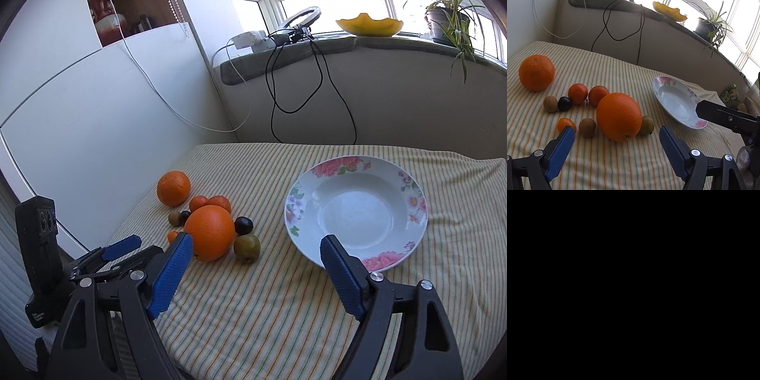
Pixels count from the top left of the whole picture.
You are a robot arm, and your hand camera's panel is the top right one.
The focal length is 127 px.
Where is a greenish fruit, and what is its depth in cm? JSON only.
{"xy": [646, 125], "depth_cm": 19.3}
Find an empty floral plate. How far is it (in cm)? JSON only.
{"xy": [678, 101], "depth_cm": 31.4}
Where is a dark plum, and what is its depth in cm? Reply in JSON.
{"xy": [565, 103], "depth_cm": 18.9}
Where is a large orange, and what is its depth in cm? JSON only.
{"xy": [619, 116], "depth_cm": 15.2}
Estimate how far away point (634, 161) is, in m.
0.16
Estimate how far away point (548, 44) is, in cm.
33.4
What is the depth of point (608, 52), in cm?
55.8
